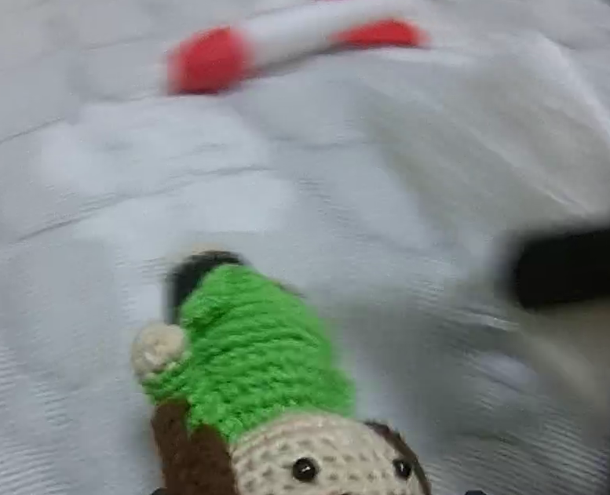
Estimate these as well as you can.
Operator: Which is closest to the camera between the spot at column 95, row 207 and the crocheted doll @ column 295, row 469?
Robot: The crocheted doll @ column 295, row 469 is closer.
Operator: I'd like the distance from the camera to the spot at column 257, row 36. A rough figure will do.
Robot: I'd say 31 cm.
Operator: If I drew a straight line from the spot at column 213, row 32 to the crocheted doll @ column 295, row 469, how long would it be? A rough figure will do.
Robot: approx 25 cm
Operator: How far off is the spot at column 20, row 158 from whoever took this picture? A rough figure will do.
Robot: Maybe 26 cm.
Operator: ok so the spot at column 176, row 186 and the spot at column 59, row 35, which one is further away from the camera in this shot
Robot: My answer is the spot at column 59, row 35.
